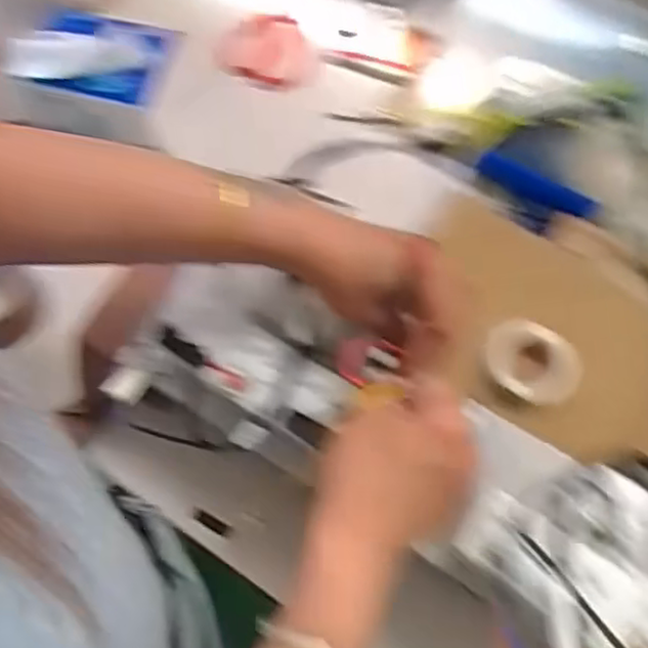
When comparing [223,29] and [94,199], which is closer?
[94,199]

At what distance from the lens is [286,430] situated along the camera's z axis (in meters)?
0.450

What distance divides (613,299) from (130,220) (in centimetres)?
39.6

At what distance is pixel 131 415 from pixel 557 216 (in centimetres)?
40.3

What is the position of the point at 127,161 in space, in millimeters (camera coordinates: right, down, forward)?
(-108, -89, 385)

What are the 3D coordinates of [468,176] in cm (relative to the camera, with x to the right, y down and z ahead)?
(13.3, -13.6, 65.9)

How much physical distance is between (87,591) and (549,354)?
396mm

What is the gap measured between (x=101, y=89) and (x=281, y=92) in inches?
6.90

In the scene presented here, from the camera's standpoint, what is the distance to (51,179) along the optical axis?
375 millimetres

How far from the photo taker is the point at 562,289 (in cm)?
57.3

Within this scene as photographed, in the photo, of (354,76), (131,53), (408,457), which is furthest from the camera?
(354,76)

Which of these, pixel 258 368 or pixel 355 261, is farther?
pixel 258 368

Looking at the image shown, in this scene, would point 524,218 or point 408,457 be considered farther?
point 524,218

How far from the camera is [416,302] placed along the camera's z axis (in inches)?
16.46

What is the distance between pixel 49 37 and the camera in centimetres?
62.0

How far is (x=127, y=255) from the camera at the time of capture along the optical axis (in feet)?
1.369

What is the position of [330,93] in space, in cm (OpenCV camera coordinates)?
(0.6, -22.1, 68.3)

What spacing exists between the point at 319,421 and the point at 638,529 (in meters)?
0.203

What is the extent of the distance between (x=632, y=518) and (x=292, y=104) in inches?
19.04

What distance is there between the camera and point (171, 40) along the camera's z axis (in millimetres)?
619

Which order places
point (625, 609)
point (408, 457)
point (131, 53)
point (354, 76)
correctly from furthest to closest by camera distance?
point (354, 76) → point (131, 53) → point (625, 609) → point (408, 457)

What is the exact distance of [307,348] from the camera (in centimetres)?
46.0

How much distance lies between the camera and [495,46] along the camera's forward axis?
25.33 inches
